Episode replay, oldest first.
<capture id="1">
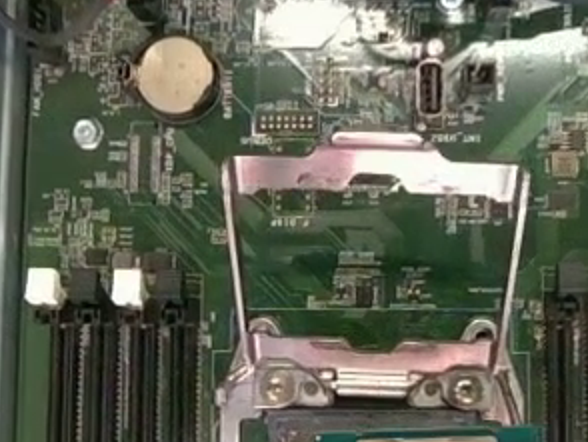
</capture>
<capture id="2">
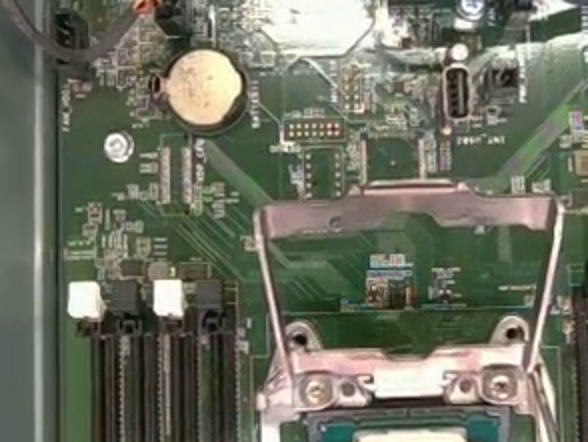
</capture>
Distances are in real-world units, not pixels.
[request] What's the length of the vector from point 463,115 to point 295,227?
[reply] About 2.0 in
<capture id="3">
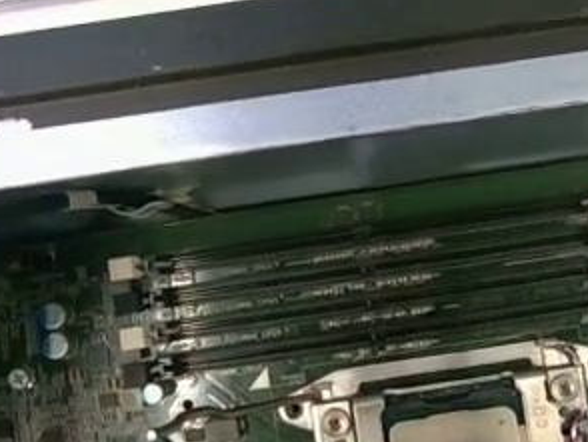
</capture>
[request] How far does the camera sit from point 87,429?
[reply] About 9.8 in
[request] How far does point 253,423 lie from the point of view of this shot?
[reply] About 9.6 in
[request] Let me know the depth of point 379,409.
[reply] About 9.2 in
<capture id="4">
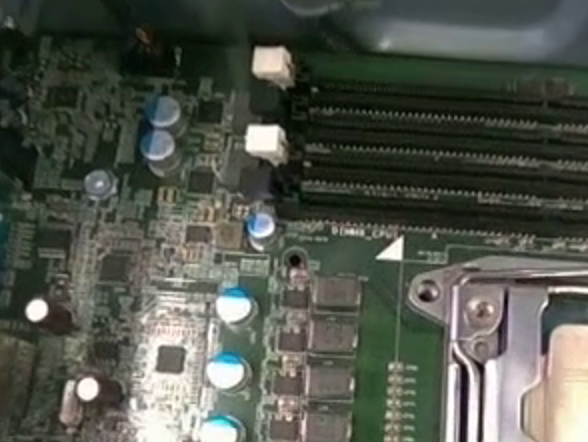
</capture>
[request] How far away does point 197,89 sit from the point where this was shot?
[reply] About 8.2 in
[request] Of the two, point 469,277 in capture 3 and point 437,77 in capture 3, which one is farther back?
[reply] Point 469,277 in capture 3
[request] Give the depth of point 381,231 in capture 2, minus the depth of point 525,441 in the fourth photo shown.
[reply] 1.5 in
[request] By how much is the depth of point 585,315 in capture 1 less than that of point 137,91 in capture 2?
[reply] 1.2 in
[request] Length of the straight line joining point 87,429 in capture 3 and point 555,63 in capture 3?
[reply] About 7.9 in
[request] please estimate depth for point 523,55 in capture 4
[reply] About 8.0 in
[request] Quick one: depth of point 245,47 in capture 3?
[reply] About 3.9 in
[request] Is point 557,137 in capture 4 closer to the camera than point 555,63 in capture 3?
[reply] Nope
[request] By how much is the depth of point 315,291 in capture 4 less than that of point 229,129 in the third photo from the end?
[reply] 1.2 in
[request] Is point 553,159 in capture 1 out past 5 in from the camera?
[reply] Yep
